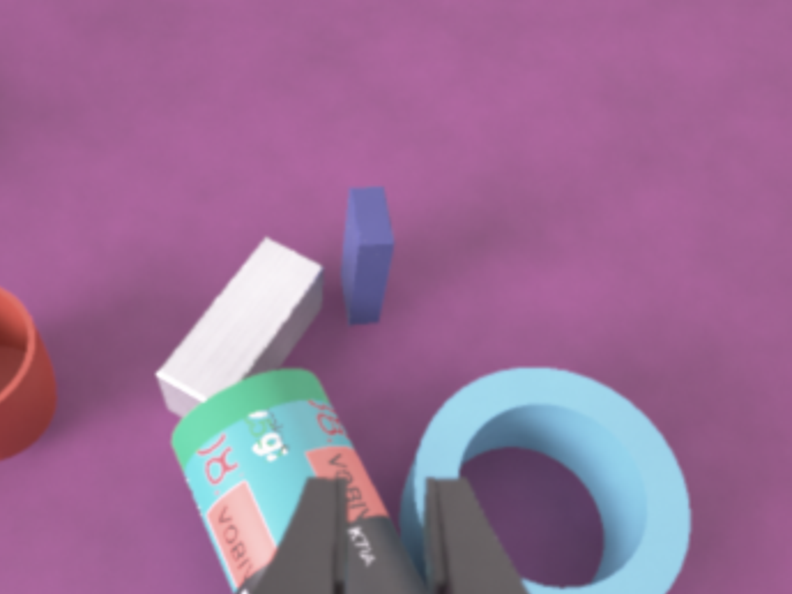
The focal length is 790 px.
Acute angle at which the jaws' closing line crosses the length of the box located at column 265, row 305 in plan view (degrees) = 61
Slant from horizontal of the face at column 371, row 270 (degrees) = 90
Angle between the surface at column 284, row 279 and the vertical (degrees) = 90
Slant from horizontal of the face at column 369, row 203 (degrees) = 0
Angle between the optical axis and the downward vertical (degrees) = 33
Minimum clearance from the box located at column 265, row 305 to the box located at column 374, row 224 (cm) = 1.2
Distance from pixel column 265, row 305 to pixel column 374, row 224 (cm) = 6.0
